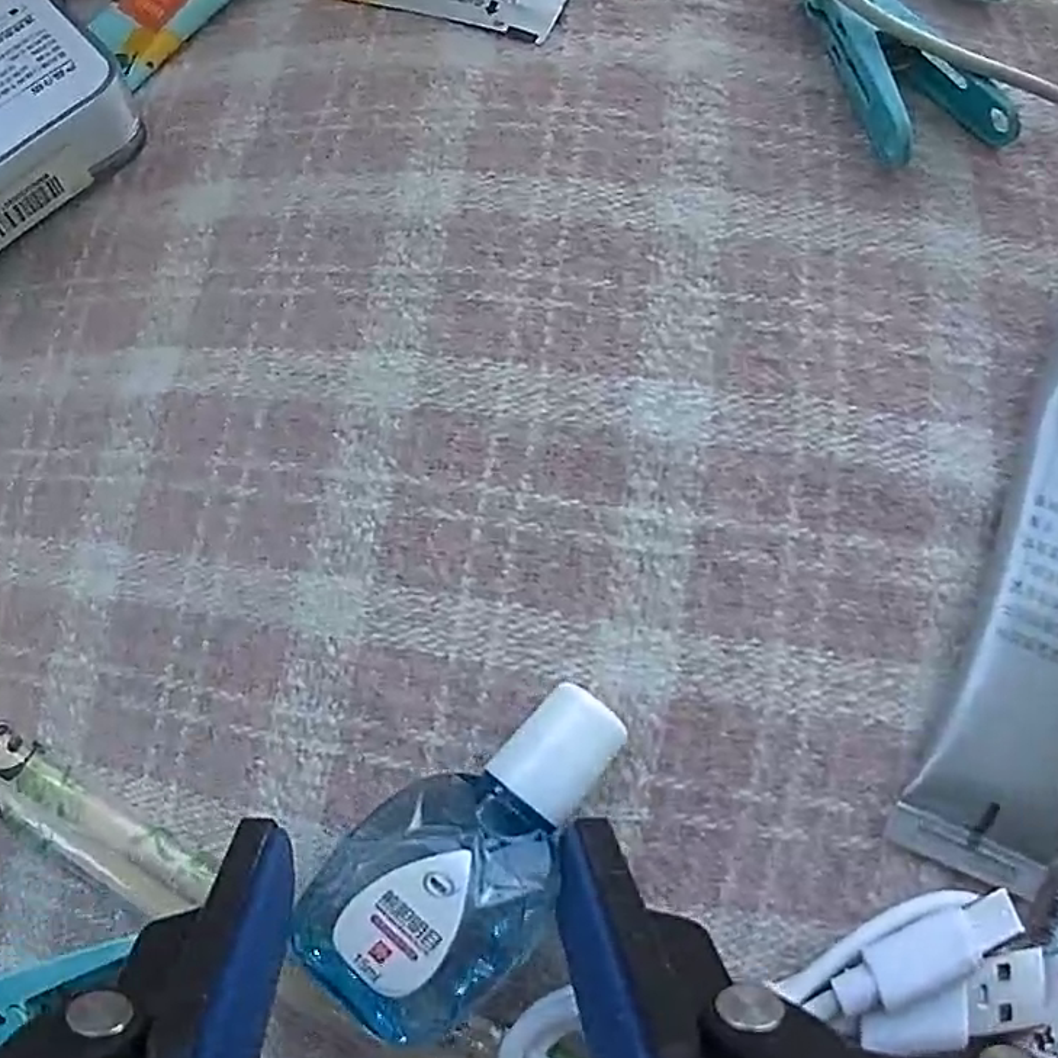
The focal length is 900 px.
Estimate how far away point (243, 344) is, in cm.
15.9
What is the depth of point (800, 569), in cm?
12.6
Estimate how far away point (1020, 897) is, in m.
0.107
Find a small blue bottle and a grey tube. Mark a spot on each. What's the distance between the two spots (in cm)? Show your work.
Small blue bottle: at (431, 903), depth ≈ 11.3 cm
Grey tube: at (987, 806), depth ≈ 10.9 cm
Gap across the image ≈ 8.1 cm
Depth gap = 11.3 - 10.9 = 0.4 cm
Straight-line distance = sqrt(gap across the image^2 + depth gap^2) = sqrt(8.1^2 + 0.4^2) = 8.1 cm
